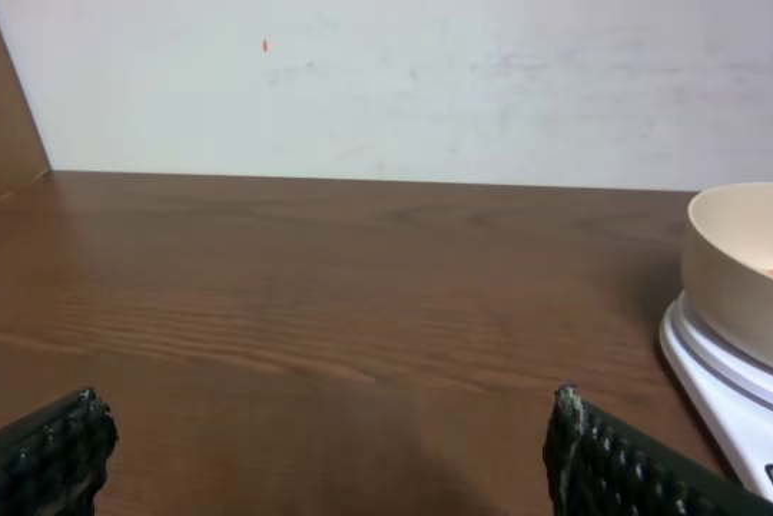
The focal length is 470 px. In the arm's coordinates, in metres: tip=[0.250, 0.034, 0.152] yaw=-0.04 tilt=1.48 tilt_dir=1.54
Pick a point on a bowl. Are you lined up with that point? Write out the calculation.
Bowl: pixel (740, 273)
Going straight down, the gripper lands: below the image
Error right in the image ≈ 0.216 m
Error up in the image ≈ 0.144 m
Image right, in the arm's axes = (cos(yaw), sin(yaw)) = (cos(-0.04), sin(-0.04)) = (0.999, -0.040)
Image up, in the arm's axes = (-sin(yaw), cos(yaw)) = (0.040, 0.999)
Move = error right × image right + error up × image up = 0.216 × (0.999, -0.040) + 0.144 × (0.040, 0.999) = (0.222, 0.135) m
Target = tip + move = (0.250, 0.034) + (0.222, 0.135) = (0.472, 0.169) m
Length of the move = √(0.222² + 0.135²) = 0.260 m
Lined up (within 0.02 m)? 0.260 ≥ 0.02, so no
